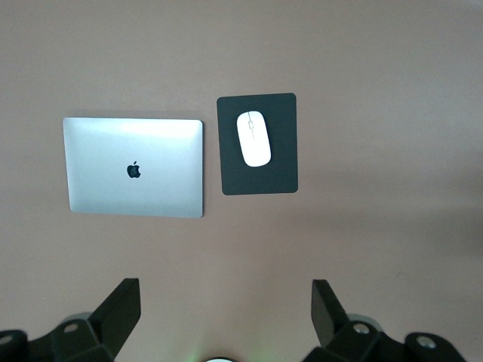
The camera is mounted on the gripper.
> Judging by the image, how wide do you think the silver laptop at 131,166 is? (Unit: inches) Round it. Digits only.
8
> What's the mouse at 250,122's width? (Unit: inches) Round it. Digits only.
2
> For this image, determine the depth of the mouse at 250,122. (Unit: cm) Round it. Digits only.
59
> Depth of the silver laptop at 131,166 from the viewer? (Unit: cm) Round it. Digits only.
64
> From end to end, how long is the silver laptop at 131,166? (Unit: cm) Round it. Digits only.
30
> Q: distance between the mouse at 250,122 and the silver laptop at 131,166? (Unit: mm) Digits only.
275
